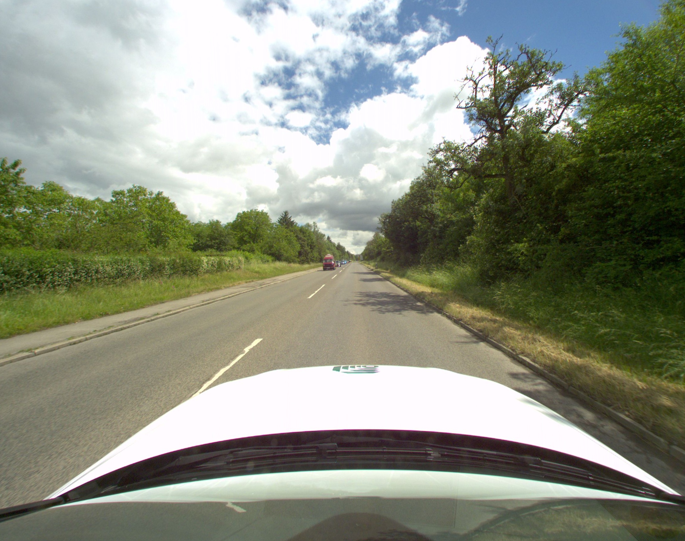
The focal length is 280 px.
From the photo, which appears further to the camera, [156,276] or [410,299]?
[156,276]

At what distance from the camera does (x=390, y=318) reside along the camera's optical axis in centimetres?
729

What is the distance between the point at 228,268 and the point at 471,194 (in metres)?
22.3

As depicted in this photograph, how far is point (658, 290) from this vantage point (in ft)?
18.4

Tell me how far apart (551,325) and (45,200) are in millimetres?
20098

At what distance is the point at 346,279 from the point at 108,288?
13.5 meters

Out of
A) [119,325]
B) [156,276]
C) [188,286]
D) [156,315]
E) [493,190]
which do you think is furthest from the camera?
[188,286]

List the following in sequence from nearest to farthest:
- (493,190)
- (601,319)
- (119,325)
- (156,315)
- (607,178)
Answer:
(601,319), (607,178), (119,325), (156,315), (493,190)

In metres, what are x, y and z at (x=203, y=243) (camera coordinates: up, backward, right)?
(4.57, -48.31, -23.32)

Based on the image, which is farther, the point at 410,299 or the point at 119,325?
the point at 410,299

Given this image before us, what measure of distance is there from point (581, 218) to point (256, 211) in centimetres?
7223

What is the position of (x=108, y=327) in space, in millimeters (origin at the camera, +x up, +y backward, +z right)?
(-1459, -7639, -6100)

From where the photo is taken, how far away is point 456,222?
18.5 metres

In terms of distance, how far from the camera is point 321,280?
68.7 feet

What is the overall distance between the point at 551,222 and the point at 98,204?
30.3 meters

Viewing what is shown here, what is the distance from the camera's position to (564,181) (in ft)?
26.4

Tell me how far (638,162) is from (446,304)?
17.6 ft

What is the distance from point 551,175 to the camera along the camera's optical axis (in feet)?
29.4

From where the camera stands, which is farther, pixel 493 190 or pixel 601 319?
pixel 493 190

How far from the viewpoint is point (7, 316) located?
7591 millimetres

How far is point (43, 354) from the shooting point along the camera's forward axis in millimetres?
5720

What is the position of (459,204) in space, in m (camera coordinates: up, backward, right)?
(5.11, -21.59, 9.19)

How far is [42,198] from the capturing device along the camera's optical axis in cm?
1366
